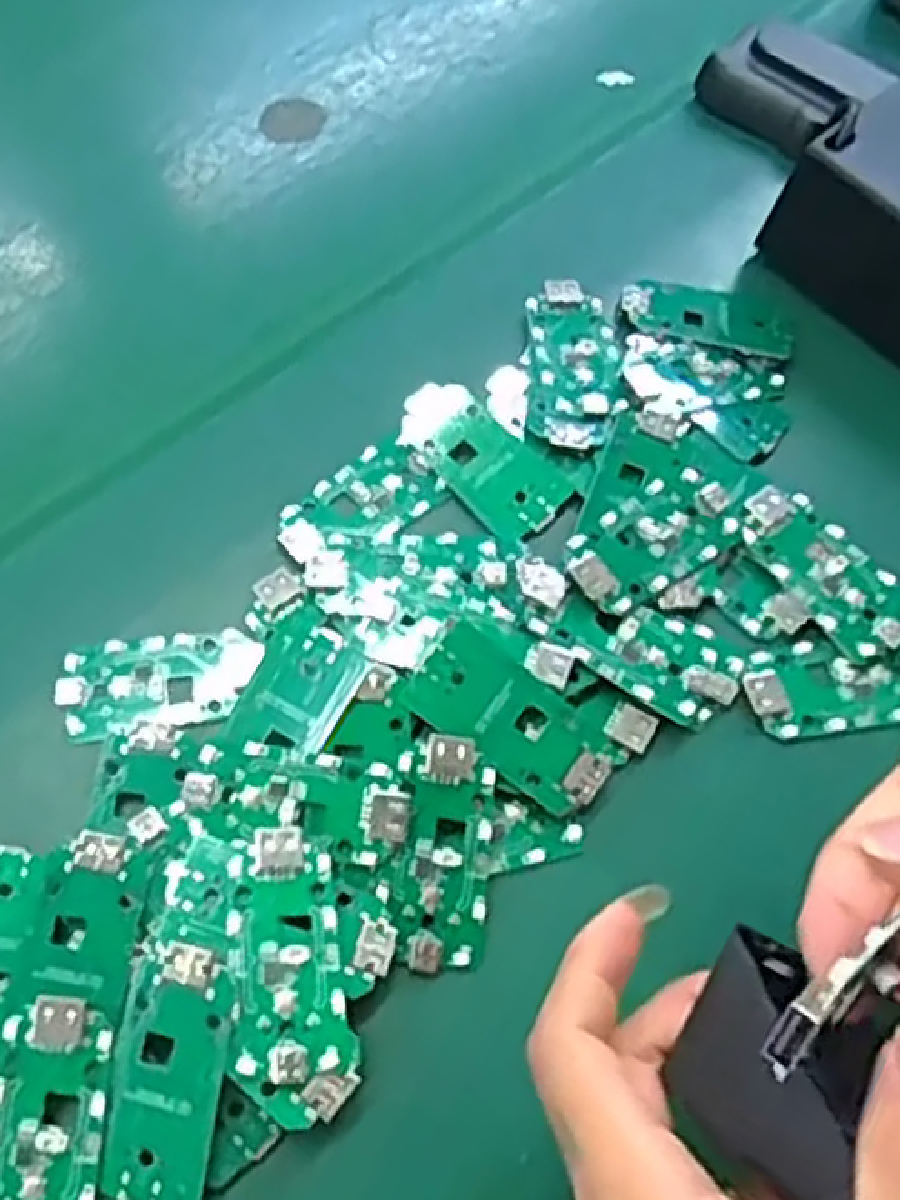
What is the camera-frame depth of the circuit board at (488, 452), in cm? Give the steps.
Edge pixels: (404, 406), (555, 520)
Real size across the line of sight ≈ 6.6 cm
Apparent size = √((555 − 404)² + (520 − 406)²) = 189 px
Focal length ≈ 1140 px
Distance = focal length × real size / apparent size = 1140 × 6.6 / 189 = 39.8 cm
